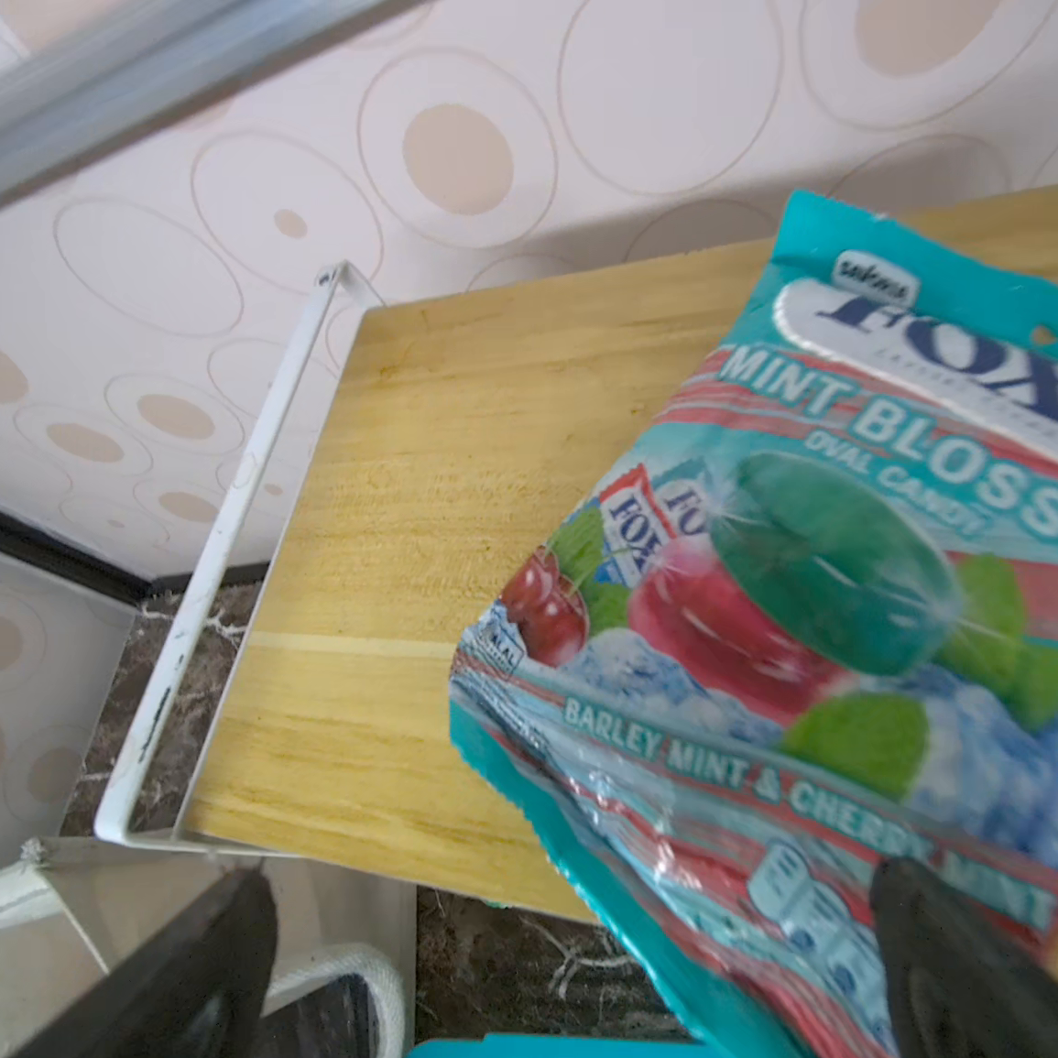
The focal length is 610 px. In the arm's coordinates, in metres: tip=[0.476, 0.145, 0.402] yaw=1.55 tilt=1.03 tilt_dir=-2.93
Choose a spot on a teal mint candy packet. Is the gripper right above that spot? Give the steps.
Teal mint candy packet: at (932, 589)
Going straight down, the gripper lands at: (616, 899)
Error right in the picture ≈ 0.065 m
Error up in the picture ≈ 0.046 m
Picture right, in the arm's axes = (cos(yaw), sin(yaw)) = (cos(1.55), sin(1.55)) = (0.021, 1.000)
Picture up, in the arm's axes = (-sin(yaw), cos(yaw)) = (-1.000, 0.021)
Move = error right × picture right + error up × picture up = 0.065 × (0.021, 1.000) + 0.046 × (-1.000, 0.021) = (-0.045, 0.066) m
New position = tip + move = (0.476, 0.145) + (-0.045, 0.066) = (0.431, 0.211) m
Distance to move = √((-0.045)² + 0.066²) = 0.080 m
Lined up (within 0.02 m)? 0.080 ≥ 0.02, so no
